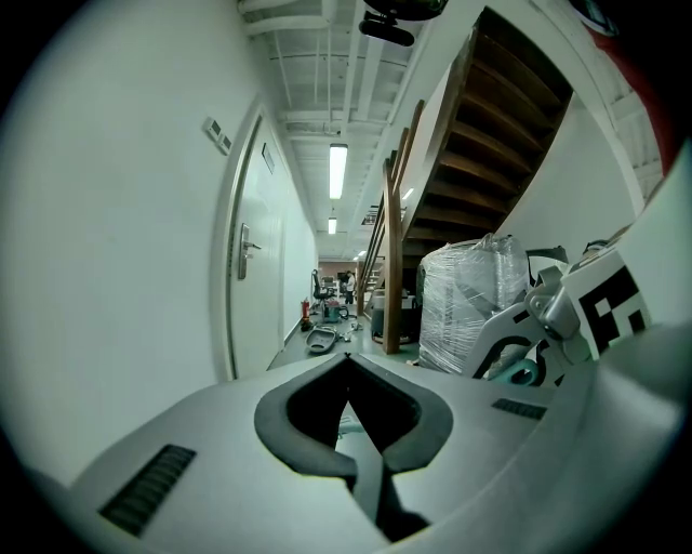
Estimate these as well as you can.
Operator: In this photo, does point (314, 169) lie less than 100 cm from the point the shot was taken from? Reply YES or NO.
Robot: NO
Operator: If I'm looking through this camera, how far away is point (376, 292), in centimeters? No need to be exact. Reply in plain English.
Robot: Point (376, 292) is at a depth of 227 cm.
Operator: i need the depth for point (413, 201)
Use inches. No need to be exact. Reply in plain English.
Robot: Point (413, 201) has a depth from the camera of 65 in.
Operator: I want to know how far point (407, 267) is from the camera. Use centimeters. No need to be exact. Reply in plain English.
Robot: From the viewpoint of this photo, point (407, 267) is 211 cm away.
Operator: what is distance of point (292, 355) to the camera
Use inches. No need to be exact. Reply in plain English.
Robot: From the viewpoint of this photo, point (292, 355) is 72 in away.
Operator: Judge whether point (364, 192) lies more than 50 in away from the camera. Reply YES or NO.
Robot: YES
